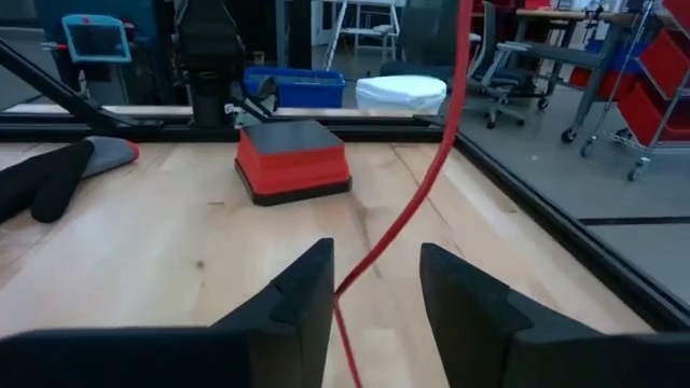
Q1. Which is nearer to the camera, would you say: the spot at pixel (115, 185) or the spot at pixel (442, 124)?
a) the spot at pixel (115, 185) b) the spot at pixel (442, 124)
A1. a) the spot at pixel (115, 185)

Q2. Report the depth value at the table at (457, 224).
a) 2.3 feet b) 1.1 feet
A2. b) 1.1 feet

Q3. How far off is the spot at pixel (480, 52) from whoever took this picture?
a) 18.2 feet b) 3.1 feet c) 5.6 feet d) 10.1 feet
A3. d) 10.1 feet

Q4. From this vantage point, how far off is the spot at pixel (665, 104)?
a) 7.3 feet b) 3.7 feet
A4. a) 7.3 feet

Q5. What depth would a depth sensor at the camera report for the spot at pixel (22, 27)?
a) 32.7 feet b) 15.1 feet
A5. b) 15.1 feet

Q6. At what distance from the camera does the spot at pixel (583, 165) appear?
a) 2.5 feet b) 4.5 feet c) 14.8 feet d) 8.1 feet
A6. d) 8.1 feet

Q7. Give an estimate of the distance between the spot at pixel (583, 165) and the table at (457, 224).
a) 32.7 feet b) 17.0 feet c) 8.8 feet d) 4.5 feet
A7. c) 8.8 feet

